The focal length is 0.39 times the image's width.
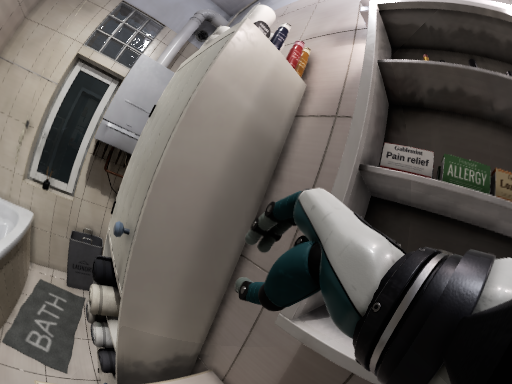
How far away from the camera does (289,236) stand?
426 millimetres

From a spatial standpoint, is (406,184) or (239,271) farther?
(239,271)

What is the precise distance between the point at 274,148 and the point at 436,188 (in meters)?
0.38

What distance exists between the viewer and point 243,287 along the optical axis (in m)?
0.15

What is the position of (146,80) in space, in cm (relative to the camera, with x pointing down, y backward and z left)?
(-86.4, -119.4, 84.8)

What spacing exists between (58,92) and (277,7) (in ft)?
6.35

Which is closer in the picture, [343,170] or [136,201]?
[343,170]

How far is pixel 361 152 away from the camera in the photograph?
22.8 cm

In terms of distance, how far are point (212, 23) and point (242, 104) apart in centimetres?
198.4

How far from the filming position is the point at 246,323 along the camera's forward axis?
41.6cm

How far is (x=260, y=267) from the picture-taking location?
0.45m

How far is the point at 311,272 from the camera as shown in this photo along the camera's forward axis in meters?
0.09

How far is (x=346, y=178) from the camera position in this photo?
21.9 centimetres

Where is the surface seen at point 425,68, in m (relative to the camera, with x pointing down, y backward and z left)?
(-0.210, -0.198, -0.288)

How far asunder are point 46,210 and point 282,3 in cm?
252.1

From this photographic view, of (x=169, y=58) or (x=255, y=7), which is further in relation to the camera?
(x=169, y=58)

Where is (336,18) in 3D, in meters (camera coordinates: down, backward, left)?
(-0.717, -0.542, -0.332)

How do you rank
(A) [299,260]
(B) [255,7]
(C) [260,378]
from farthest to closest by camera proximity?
(B) [255,7] → (C) [260,378] → (A) [299,260]

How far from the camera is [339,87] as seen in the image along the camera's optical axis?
45.2cm

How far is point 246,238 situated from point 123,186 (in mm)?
528

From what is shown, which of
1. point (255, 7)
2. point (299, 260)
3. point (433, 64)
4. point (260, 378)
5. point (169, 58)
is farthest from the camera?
point (169, 58)

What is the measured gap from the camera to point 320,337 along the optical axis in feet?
0.58

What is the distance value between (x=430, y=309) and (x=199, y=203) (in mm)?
384
